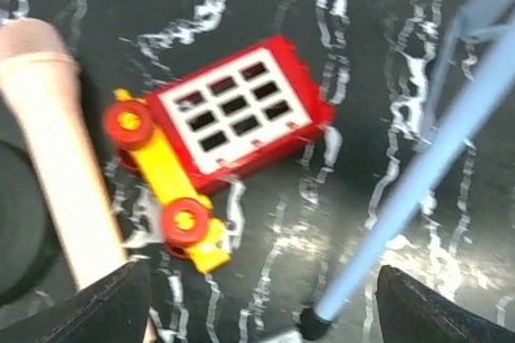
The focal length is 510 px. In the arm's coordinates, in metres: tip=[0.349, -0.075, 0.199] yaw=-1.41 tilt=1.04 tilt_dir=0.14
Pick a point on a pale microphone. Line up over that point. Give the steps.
Pale microphone: pixel (37, 73)
Where the gripper would land: (254, 293)
Offset right in the picture ≈ -0.132 m
Offset up in the picture ≈ 0.128 m
Picture right, in the arm's axes = (cos(yaw), sin(yaw)) = (cos(-1.41), sin(-1.41)) = (0.160, -0.987)
Picture up, in the arm's axes = (-sin(yaw), cos(yaw)) = (0.987, 0.160)
Move = offset right × picture right + offset up × picture up = -0.132 × (0.160, -0.987) + 0.128 × (0.987, 0.160) = (0.105, 0.151) m
Target = tip + move = (0.349, -0.075) + (0.105, 0.151) = (0.454, 0.076) m
Distance to move = √(0.105² + 0.151²) = 0.184 m
Already lined up (within 0.02 m)? 0.184 ≥ 0.02, so no
